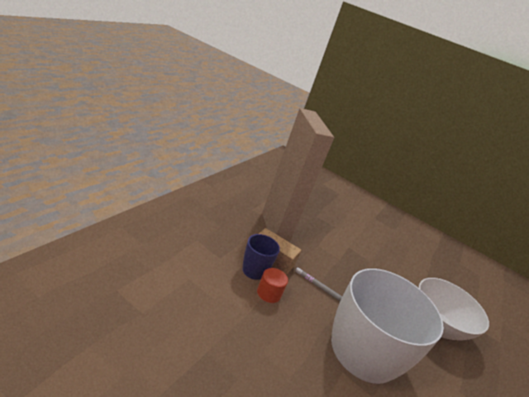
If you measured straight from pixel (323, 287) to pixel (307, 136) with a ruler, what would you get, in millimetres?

238

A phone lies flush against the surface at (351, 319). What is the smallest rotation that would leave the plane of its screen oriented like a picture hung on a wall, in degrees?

2

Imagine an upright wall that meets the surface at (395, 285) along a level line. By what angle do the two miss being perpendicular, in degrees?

89

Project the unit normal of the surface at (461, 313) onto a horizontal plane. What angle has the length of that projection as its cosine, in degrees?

35

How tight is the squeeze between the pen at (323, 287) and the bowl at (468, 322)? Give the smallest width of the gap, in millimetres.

92

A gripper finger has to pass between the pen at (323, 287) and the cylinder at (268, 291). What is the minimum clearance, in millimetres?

56

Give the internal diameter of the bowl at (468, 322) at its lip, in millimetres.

107

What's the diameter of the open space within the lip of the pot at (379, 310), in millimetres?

119

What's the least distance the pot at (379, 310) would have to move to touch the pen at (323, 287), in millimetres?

20

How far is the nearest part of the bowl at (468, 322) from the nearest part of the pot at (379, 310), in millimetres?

51

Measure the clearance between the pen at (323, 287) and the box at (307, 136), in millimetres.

55

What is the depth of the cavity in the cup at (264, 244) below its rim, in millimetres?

51

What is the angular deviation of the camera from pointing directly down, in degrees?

60

